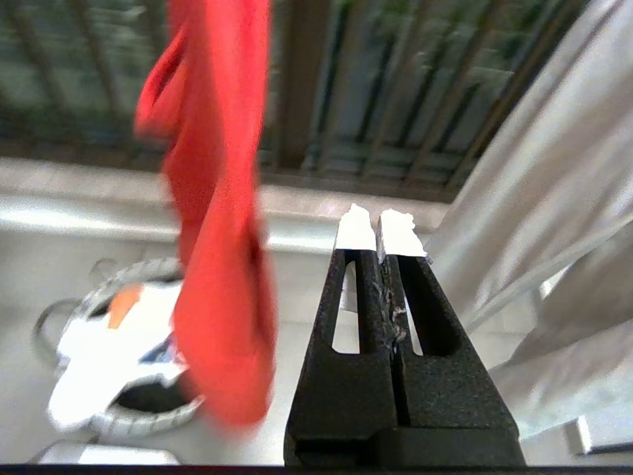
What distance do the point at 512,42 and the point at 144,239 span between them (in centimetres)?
106.1

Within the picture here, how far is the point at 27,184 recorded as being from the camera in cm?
107.9

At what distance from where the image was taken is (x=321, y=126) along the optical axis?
100.0cm

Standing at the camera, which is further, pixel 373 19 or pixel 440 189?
pixel 440 189

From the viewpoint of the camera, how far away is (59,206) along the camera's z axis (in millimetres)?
1171

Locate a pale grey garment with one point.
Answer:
(606, 198)

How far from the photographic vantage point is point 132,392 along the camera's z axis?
88.0 cm

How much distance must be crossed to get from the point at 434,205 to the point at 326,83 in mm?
453

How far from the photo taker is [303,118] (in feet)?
3.193

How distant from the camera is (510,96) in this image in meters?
0.863

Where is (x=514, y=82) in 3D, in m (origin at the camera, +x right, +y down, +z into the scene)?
(0.398, -0.312, 0.827)

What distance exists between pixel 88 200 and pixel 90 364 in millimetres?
461

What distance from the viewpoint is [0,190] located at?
42.39 inches

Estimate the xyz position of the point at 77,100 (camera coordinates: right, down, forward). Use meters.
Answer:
(-0.549, -0.315, 0.998)

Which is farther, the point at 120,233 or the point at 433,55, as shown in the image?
the point at 120,233

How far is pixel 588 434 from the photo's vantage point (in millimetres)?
1056

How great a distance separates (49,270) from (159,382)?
0.561 metres
